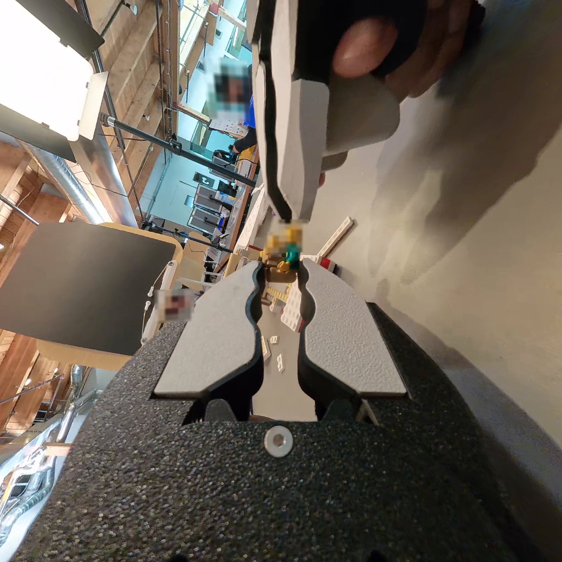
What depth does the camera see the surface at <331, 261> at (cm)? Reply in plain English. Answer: The camera is separated from the surface at <331, 261> by 19.4cm.
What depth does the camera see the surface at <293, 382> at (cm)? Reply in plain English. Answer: The camera is separated from the surface at <293, 382> by 21.2cm.
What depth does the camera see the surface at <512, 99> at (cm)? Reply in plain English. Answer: The camera is separated from the surface at <512, 99> by 11.0cm.
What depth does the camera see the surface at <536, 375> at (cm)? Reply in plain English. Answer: The camera is separated from the surface at <536, 375> by 7.7cm.
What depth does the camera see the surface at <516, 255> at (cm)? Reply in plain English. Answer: The camera is separated from the surface at <516, 255> by 9.1cm.
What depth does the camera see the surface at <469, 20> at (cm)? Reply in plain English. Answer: The camera is separated from the surface at <469, 20> by 13.0cm.
